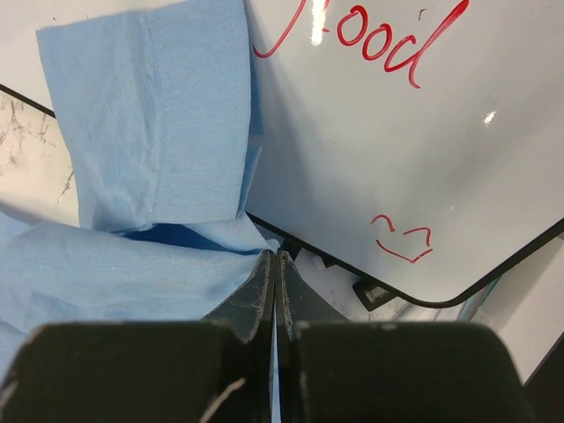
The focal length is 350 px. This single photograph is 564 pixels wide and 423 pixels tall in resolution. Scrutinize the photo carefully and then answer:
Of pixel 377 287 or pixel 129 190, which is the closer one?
pixel 129 190

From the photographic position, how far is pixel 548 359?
0.757 ft

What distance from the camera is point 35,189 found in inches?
11.29

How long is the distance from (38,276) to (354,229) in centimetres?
18.3

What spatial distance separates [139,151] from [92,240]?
0.053 metres

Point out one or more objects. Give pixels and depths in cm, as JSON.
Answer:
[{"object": "whiteboard", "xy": [397, 132], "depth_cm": 17.0}]

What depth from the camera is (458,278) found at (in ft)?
0.694

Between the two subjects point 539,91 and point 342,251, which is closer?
point 539,91

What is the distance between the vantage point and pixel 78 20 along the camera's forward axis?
198mm

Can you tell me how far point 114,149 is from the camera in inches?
7.75

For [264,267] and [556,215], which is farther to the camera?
[556,215]

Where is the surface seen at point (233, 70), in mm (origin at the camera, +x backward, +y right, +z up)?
(-165, -22, 68)

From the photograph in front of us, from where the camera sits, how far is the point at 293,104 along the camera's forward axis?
0.181 m

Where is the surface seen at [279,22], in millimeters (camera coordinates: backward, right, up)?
(-157, 0, 87)

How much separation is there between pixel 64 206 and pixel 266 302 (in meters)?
0.265

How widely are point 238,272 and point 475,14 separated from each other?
0.472ft

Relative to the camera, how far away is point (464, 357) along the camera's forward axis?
3.2 cm

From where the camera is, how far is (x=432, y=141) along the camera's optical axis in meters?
0.166
